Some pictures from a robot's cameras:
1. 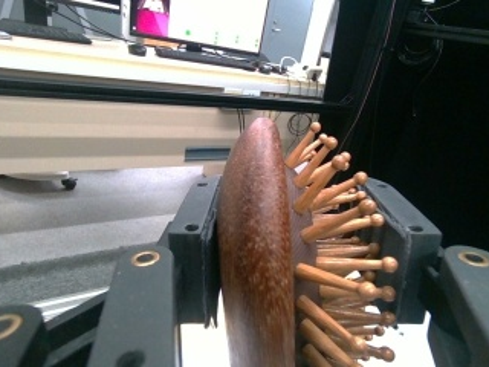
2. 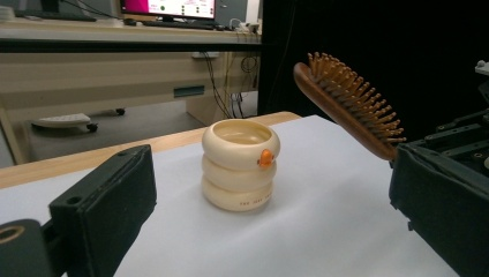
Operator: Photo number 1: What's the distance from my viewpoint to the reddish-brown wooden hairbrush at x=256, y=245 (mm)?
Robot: 73 millimeters
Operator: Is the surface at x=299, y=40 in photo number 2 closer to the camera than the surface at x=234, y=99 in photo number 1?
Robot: No
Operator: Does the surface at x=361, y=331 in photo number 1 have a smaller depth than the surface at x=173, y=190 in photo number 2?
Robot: Yes
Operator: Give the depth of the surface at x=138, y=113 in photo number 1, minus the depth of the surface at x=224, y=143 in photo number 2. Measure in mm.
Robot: 944 millimeters
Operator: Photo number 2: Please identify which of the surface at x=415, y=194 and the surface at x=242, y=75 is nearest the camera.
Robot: The surface at x=415, y=194
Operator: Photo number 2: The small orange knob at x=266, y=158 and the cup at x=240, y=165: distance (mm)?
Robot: 31 millimeters
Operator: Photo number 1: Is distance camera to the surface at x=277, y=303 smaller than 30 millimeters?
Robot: No
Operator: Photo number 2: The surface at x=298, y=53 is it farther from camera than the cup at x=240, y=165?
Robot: Yes
